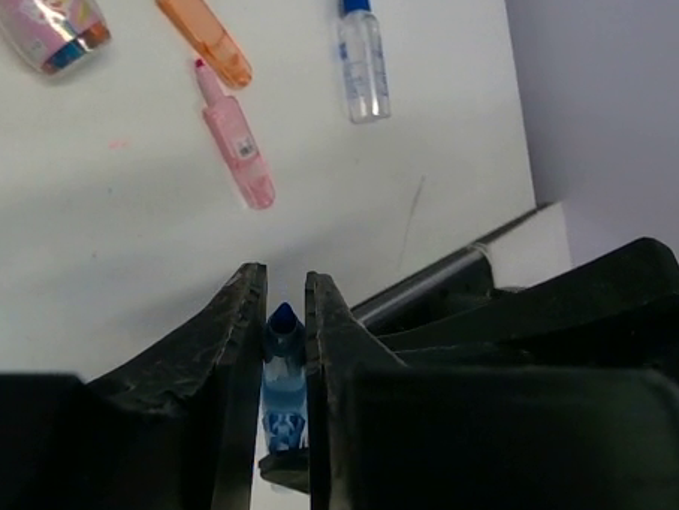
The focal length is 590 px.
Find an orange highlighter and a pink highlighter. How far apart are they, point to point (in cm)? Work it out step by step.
Orange highlighter: pixel (180, 0), depth ≈ 38.2 cm
Pink highlighter: pixel (223, 112), depth ≈ 40.7 cm
Gap in the image plane ≈ 7.4 cm
Depth gap = 40.7 - 38.2 = 2.5 cm
Straight-line distance = √(gap in the image plane² + depth gap²) = √(7.4² + 2.5²) = 7.8 cm
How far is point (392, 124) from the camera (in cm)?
54.1
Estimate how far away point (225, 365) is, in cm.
8.5
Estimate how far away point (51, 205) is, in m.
0.34
